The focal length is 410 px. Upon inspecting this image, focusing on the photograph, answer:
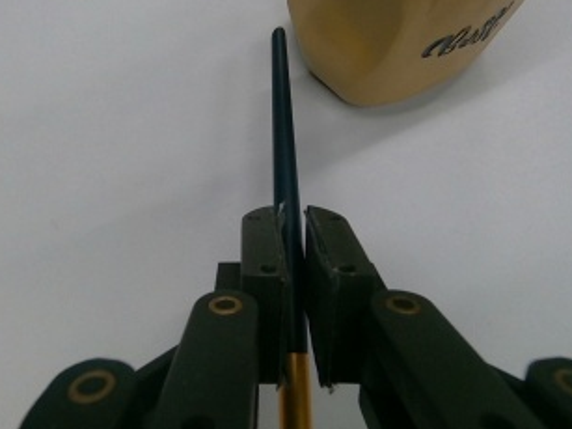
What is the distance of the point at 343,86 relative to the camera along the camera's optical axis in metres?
0.15

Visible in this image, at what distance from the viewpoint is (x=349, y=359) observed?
7.8cm

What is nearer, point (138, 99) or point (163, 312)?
point (163, 312)

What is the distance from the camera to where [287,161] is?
0.10 m

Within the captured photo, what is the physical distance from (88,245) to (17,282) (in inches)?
1.08

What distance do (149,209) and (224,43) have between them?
3.18 inches

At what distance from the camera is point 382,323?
0.07 meters

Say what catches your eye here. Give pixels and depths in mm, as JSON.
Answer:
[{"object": "thin black stick", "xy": [286, 133], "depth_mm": 109}]

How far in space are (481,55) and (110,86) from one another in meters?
0.16

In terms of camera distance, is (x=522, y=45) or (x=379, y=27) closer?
(x=379, y=27)

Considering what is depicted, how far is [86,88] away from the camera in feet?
0.54

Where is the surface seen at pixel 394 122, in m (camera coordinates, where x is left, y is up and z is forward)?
(-0.042, 0.037, 0.165)

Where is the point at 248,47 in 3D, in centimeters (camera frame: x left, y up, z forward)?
(1.6, 7.2, 17.4)

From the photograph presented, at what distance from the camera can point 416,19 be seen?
124 mm

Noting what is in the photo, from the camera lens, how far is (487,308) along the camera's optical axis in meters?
0.14

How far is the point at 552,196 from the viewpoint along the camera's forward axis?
0.517ft

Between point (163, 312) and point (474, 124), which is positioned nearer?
point (163, 312)

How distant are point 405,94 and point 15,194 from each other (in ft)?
0.50
